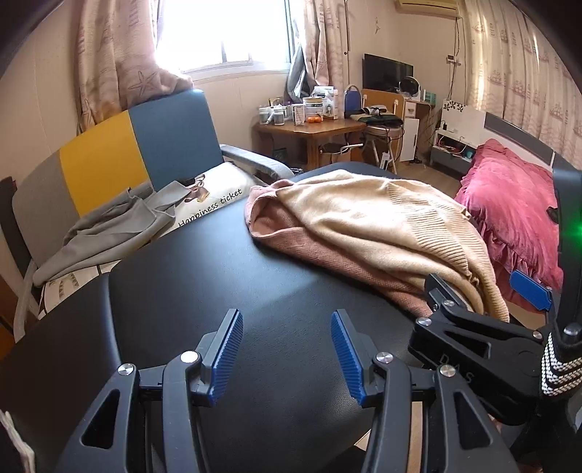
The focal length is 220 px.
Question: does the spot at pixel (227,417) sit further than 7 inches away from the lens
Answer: Yes

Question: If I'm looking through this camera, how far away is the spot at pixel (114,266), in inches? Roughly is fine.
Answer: 18

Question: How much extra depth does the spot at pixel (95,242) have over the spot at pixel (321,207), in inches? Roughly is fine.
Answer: 8

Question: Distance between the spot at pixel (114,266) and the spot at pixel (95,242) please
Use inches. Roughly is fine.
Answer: 13

